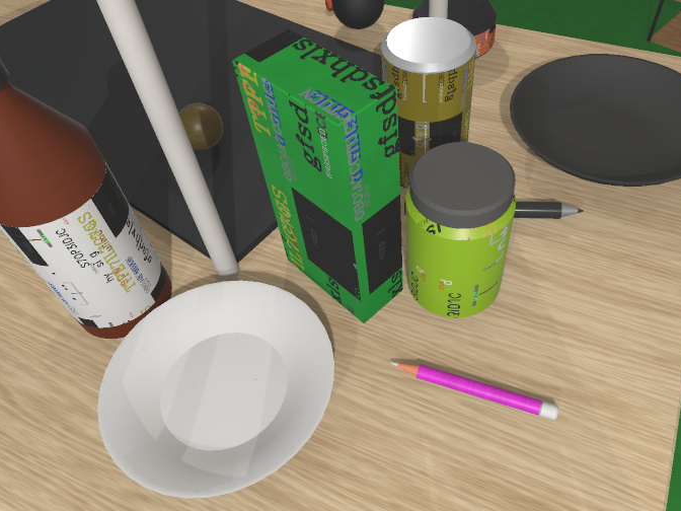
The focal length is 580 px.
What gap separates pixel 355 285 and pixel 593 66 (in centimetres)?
33.1

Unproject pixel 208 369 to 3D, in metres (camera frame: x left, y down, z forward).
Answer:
(0.087, 0.076, 0.393)

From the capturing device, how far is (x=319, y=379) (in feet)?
1.20

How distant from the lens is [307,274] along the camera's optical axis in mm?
433

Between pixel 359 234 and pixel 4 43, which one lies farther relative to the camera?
pixel 4 43

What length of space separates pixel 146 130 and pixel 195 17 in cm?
19.7

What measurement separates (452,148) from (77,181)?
8.40 inches

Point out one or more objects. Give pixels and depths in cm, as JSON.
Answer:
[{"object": "bottle", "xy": [51, 195], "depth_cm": 31.8}, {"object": "pen", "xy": [481, 390], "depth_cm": 35.8}, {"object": "can", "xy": [429, 84], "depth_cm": 39.2}, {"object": "ball", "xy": [202, 125], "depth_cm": 49.9}]

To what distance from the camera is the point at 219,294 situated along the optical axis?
414mm

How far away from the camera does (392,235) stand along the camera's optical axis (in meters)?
0.37

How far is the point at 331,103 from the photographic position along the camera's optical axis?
28.2 cm

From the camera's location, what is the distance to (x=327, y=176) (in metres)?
0.31

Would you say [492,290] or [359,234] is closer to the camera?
[359,234]

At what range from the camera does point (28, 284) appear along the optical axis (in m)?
0.46

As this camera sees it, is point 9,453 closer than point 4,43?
Yes

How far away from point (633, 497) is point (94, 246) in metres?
0.34

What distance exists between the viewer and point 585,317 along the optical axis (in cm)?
39.1

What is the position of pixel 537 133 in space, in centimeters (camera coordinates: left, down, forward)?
(-17.1, -10.6, 49.7)
